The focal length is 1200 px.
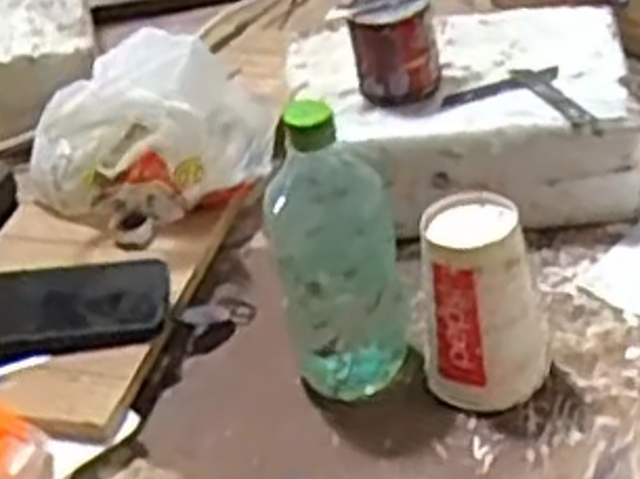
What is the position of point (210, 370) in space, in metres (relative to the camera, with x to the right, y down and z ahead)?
(-0.076, 0.092, 0.854)

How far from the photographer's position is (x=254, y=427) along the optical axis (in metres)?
0.79

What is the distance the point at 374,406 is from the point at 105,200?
0.921ft

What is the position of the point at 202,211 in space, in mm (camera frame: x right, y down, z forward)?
(-90, -22, 939)

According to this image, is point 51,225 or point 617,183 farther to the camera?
point 51,225

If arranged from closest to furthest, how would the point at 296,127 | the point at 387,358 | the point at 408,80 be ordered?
the point at 296,127 < the point at 387,358 < the point at 408,80

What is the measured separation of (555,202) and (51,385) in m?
0.38

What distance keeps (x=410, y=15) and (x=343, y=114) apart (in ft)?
0.31

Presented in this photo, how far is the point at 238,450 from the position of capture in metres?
0.78

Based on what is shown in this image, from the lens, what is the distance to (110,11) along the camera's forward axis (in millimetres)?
1254

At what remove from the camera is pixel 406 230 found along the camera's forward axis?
91.4 cm

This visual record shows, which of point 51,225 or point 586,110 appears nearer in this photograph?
point 586,110

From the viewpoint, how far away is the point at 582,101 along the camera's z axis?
88.4 cm

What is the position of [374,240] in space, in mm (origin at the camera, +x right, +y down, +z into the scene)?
(34, 1, 747)

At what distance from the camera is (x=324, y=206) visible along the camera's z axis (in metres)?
0.73

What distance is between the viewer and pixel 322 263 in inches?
29.44

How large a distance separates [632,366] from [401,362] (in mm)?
154

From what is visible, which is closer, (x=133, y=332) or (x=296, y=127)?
(x=296, y=127)

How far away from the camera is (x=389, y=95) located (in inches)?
35.83

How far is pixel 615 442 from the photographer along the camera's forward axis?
0.74m

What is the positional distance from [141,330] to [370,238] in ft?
0.63

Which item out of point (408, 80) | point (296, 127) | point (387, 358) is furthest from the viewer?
point (408, 80)

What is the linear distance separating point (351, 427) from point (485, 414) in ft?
0.29
